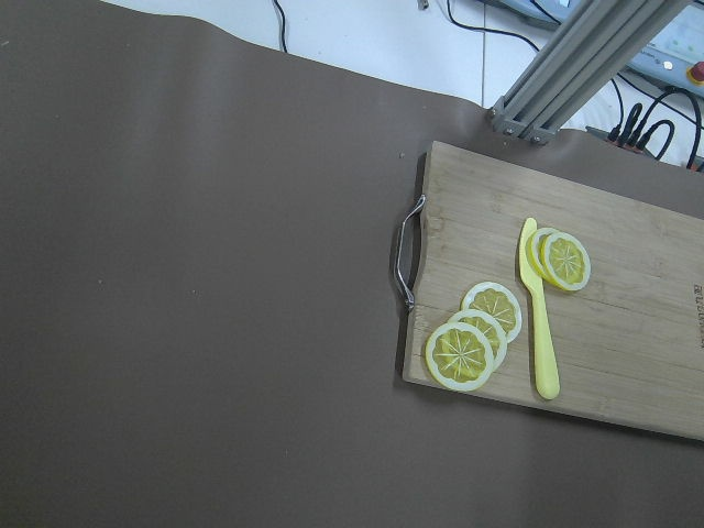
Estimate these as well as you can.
> From this vantage point, how far off is point (546,248) in inches? Number only.
19.1
> Let me know the depth of point (388,507). Give it in inches. Number only.
15.7
> Point (129,373) or point (669,305): which one is farther away from the camera?
point (669,305)
> What's the z-distance of point (188,64) from the camera in inches? Number only.
19.3
